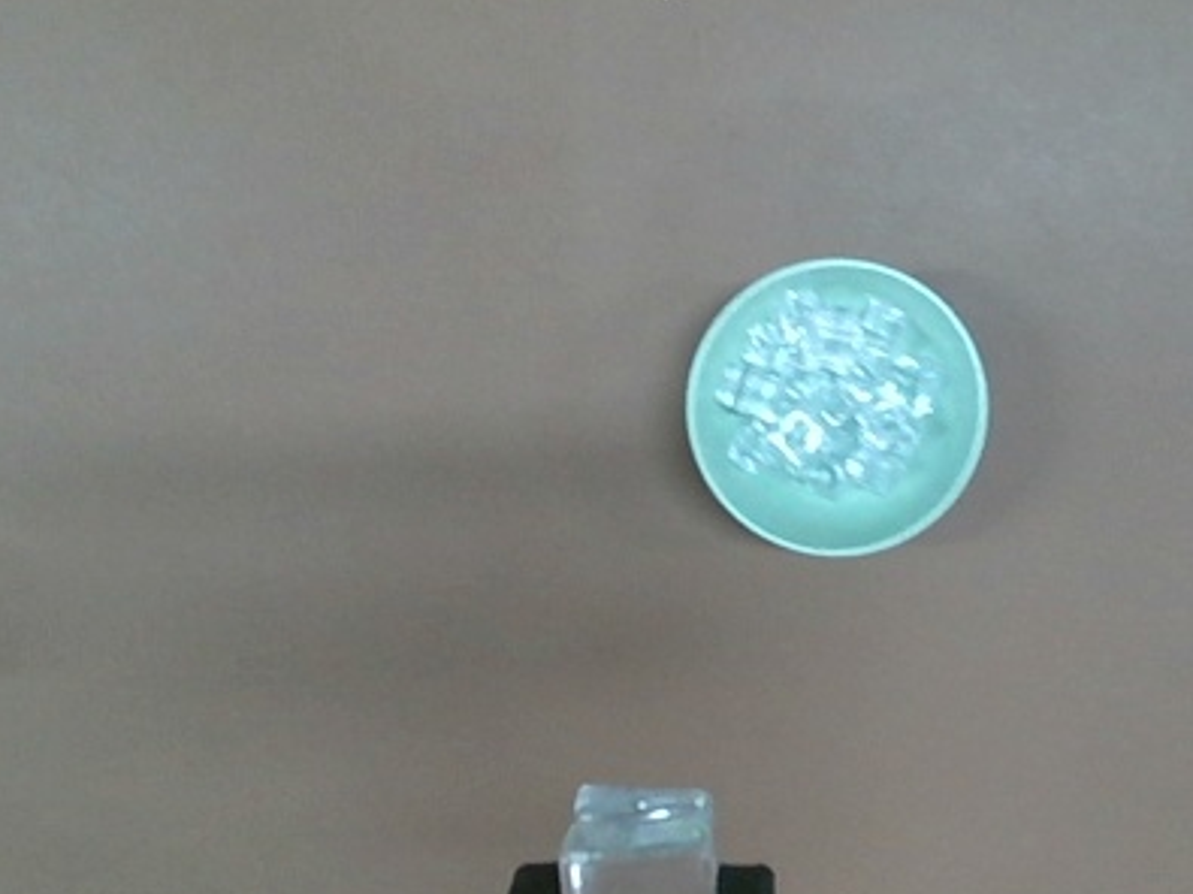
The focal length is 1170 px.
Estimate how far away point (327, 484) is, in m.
0.611
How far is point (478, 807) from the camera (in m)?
0.641
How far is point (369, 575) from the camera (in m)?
0.619
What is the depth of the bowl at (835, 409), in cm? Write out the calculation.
Physical span ≈ 14.5 cm
Edge pixels: (684, 409), (989, 409)
Apparent span = 989 - 684 = 305 px
Depth = focal length * physical span / apparent span = 1170 * 14.5 / 305 = 55.6 cm
